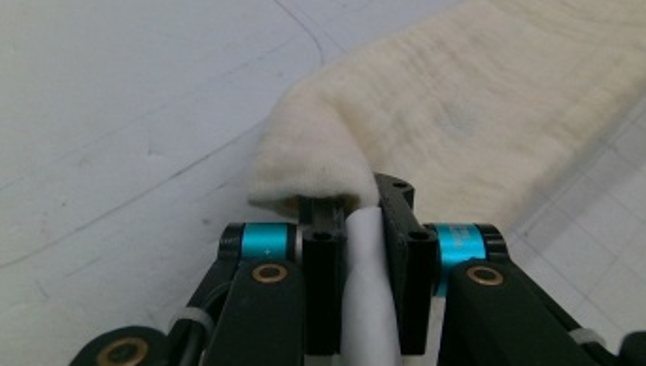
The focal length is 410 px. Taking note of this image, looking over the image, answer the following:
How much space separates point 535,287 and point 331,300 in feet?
0.123

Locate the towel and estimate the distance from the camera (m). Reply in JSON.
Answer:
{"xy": [480, 117], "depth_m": 0.150}

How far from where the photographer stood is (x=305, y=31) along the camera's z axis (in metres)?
0.163

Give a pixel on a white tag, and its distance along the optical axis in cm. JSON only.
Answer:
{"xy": [369, 304], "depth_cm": 8.1}

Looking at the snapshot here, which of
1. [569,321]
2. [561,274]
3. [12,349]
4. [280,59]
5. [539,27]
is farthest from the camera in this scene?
[539,27]

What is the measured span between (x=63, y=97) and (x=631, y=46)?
0.749ft

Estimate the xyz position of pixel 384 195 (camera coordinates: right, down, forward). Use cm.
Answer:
(1.4, 0.3, 9.8)

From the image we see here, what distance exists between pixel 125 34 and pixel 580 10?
0.641 ft

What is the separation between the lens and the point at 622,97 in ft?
0.546

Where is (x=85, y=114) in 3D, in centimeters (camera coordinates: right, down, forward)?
(-7.7, -2.2, 13.0)

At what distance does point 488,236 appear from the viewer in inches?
3.30

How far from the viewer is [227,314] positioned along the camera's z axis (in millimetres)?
62

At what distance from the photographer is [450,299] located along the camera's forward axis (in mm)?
74

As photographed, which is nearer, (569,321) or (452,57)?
(569,321)

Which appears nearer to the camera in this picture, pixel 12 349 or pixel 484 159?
pixel 12 349

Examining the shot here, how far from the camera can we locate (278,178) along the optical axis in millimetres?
100

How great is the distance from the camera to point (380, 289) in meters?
0.083

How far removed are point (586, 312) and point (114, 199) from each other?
0.458ft

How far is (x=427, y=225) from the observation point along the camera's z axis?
0.290 ft
